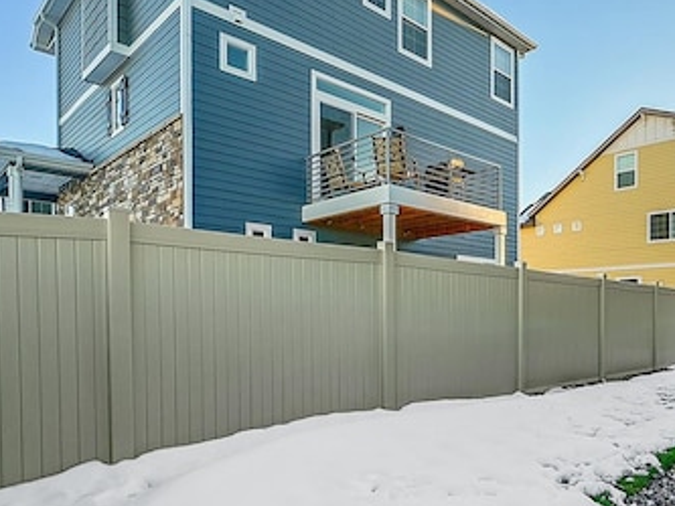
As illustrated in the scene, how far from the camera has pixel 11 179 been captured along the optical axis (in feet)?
38.2

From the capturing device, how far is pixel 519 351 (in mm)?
6264

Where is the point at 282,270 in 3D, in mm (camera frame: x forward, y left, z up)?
(4440, 383, -155)

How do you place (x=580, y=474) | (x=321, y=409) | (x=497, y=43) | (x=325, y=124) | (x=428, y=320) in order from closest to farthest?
(x=580, y=474)
(x=321, y=409)
(x=428, y=320)
(x=325, y=124)
(x=497, y=43)

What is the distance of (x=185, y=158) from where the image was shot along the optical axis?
847 centimetres

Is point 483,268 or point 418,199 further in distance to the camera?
point 418,199

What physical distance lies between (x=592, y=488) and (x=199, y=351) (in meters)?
2.72

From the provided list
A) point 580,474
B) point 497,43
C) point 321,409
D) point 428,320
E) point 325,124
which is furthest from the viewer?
point 497,43

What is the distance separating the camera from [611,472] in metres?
3.12

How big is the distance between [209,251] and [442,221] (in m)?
6.35

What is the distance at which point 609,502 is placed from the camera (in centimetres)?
266

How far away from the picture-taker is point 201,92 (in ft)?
28.6

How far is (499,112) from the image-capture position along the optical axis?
1262cm

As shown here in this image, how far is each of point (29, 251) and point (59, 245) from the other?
6.0 inches

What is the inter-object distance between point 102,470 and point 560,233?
1780cm

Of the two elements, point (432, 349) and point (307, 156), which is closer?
point (432, 349)

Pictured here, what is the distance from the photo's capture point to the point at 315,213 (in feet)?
30.9

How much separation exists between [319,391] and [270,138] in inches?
223

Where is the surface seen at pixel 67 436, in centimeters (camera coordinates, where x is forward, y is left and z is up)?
(338, 149, -107)

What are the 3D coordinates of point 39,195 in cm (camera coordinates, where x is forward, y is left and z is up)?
(1341, 610, 109)

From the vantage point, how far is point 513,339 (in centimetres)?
625

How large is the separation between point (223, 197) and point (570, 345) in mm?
5498

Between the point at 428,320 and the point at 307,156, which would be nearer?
the point at 428,320
